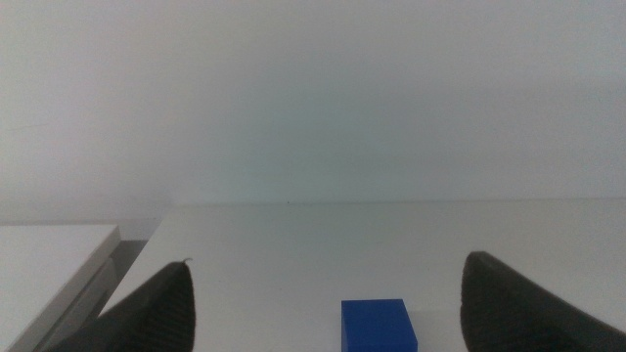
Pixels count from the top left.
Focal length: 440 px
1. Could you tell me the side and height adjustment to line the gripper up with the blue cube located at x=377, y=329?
It needs 4.4cm right and 15.4cm down.
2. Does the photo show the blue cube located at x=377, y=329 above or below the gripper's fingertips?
In the photo, the blue cube located at x=377, y=329 is below the gripper's fingertips.
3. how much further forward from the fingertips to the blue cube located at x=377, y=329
The blue cube located at x=377, y=329: 17.0cm.
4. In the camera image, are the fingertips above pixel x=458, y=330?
Yes.
